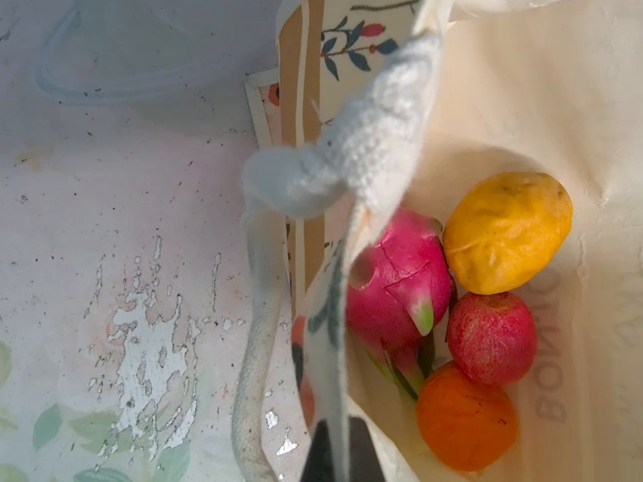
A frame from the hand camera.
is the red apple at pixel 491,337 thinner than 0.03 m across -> No
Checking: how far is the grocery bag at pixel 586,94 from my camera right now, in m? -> 0.233 m
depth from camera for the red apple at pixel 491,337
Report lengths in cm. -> 23.6 cm
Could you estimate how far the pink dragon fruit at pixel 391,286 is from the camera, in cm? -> 23.5 cm
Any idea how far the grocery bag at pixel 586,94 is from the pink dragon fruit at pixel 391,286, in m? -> 0.155 m
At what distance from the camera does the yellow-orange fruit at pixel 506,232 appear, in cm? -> 23.2 cm
